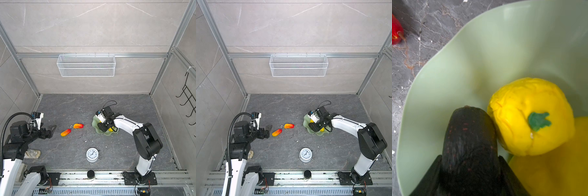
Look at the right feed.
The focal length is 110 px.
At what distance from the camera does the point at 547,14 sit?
0.08 m

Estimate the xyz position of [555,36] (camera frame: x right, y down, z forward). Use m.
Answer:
(0.047, -0.042, 0.089)

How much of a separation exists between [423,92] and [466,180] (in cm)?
6.7

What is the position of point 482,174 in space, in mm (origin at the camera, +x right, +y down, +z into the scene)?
(-5, 42, 65)

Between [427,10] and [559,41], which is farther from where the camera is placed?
[427,10]

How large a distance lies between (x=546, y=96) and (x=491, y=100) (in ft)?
0.13

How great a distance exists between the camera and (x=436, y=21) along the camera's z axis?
0.14 metres

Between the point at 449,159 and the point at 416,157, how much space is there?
0.04 meters

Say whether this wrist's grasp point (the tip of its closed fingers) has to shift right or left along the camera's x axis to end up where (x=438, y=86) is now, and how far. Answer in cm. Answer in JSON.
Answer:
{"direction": "left", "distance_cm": 2.7}

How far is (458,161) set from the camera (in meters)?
0.06

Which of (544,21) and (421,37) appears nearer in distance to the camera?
(544,21)

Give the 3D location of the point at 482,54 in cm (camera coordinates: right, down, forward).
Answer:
(-0.7, -3.4, 9.1)

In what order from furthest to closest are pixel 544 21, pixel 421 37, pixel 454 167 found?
pixel 421 37, pixel 544 21, pixel 454 167

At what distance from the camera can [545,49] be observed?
94 mm

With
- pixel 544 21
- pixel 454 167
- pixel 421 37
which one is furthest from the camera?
pixel 421 37

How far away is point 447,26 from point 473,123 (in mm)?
132

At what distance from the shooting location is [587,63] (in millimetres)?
95

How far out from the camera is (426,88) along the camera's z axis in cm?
8.2

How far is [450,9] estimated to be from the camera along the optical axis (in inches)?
5.49

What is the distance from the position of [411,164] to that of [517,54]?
0.410 ft

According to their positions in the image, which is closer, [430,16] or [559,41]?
[559,41]

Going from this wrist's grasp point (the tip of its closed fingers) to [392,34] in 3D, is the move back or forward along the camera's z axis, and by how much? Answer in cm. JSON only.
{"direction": "forward", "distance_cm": 1.9}

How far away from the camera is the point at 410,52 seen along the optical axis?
13.5 centimetres

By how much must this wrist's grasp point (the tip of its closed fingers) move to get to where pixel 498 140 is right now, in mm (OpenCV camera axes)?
(23, -16, 5)

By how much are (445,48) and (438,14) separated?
0.10m

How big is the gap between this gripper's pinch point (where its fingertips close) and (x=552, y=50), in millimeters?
106

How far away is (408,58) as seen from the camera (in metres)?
0.14
